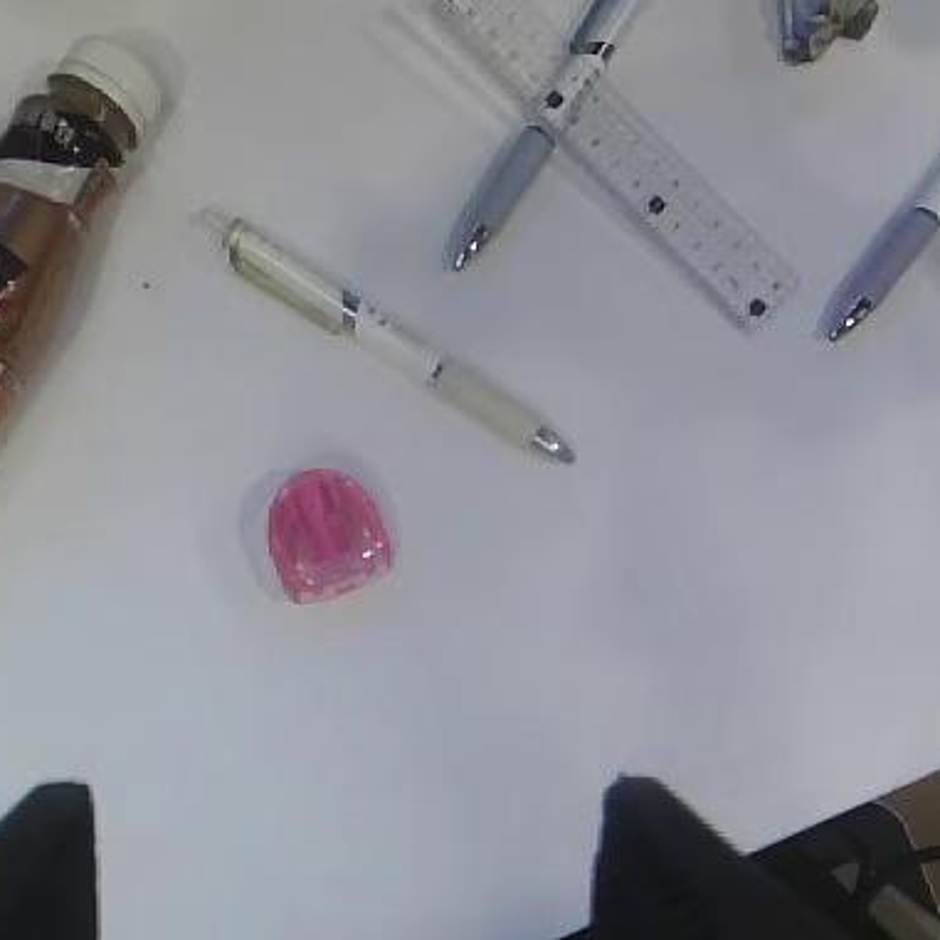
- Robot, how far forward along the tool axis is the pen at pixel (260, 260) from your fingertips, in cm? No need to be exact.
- 31 centimetres
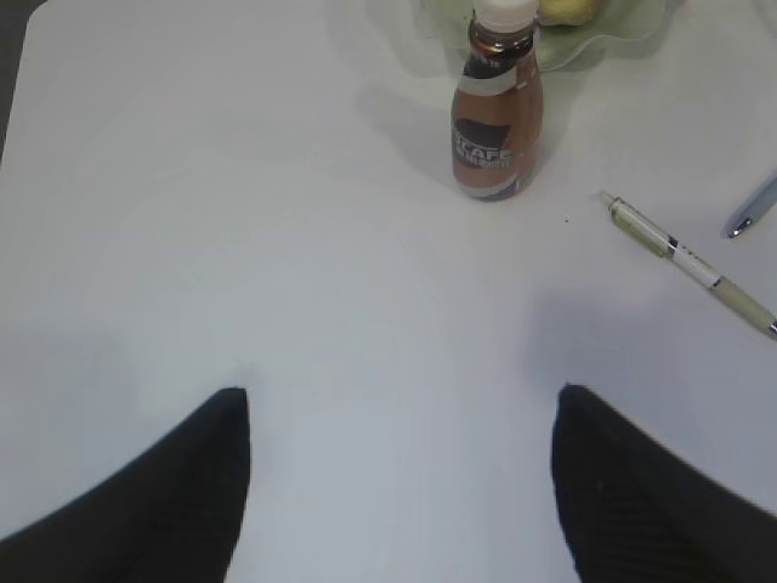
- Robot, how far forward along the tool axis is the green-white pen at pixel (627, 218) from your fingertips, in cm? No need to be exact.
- 30 centimetres
